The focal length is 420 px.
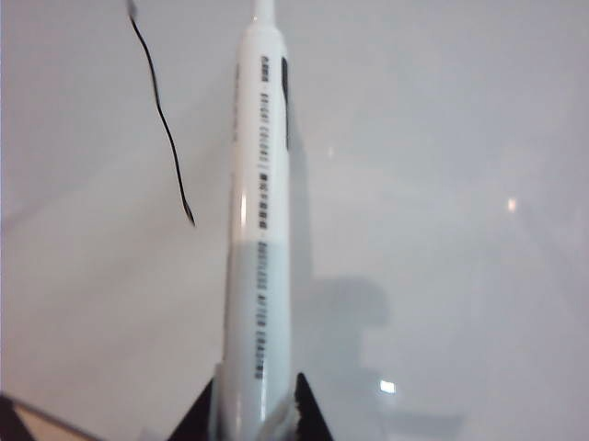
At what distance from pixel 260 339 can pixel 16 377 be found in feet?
2.17

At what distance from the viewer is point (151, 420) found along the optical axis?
0.50 meters

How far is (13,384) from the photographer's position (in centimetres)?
61.0

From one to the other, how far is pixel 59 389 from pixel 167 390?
0.644 ft

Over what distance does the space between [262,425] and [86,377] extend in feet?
1.70

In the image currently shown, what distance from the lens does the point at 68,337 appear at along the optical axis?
0.50 metres

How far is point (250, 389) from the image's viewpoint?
88 mm

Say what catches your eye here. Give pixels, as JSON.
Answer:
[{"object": "stroke", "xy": [166, 128]}, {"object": "white marker pen", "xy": [261, 212]}]

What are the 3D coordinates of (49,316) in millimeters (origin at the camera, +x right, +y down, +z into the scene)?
(-298, 116, 500)

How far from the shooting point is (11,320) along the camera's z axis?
0.52 m

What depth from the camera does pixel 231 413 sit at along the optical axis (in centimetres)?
8.6

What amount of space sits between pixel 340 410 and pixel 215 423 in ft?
0.93

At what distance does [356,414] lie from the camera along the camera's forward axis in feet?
1.12

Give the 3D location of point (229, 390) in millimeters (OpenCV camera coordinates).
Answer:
(-15, 37, 89)

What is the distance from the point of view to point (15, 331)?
1.737 feet
